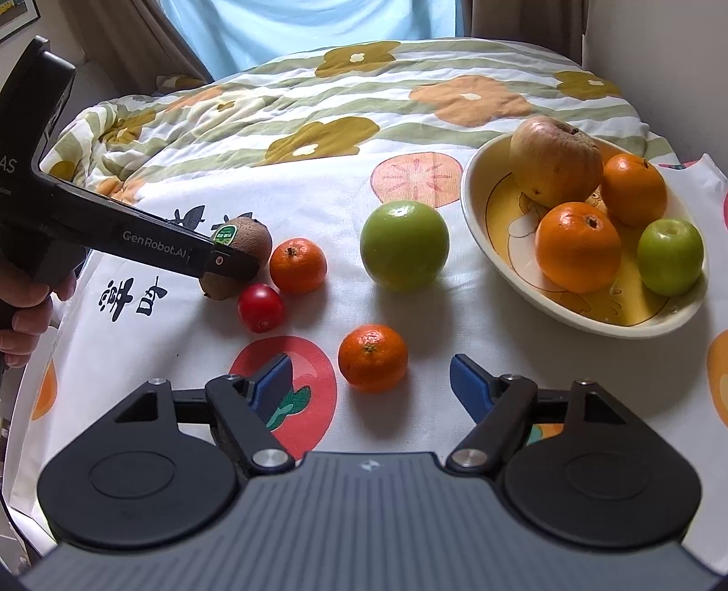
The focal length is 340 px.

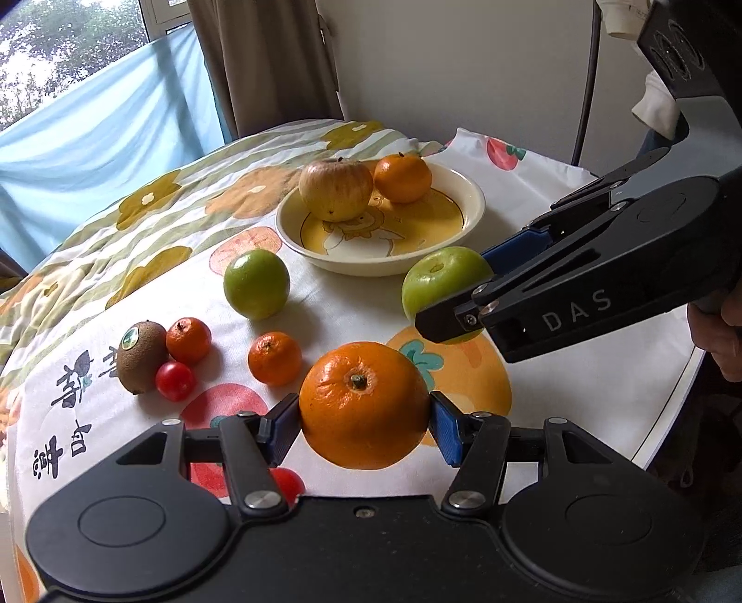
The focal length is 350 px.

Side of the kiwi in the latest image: left.
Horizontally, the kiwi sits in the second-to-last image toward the left.
